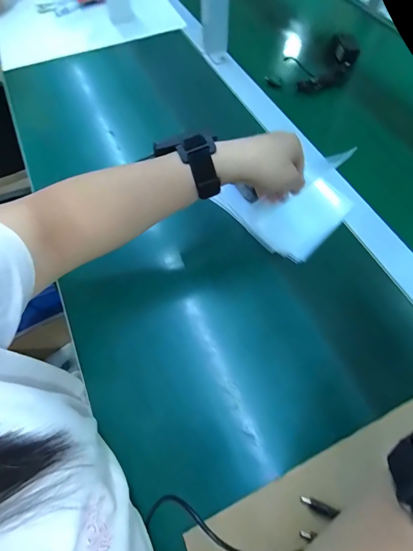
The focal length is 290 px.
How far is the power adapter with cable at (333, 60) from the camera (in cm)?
57.9
